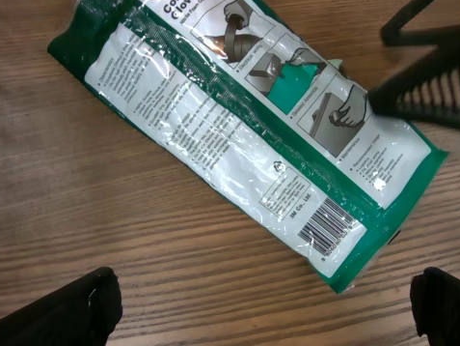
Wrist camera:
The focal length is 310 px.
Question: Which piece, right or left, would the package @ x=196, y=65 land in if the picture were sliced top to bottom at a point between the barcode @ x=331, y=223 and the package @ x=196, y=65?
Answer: left

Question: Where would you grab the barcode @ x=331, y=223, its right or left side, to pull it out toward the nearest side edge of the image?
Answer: right

